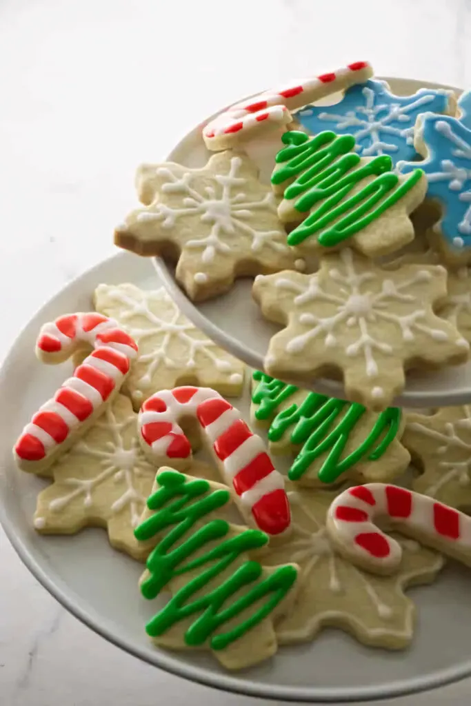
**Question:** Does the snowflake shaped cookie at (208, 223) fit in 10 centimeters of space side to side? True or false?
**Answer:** true

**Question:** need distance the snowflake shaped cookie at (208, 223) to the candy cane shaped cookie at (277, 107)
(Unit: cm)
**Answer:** 6 centimeters

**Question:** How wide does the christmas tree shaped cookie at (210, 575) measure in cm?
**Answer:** 6 centimeters

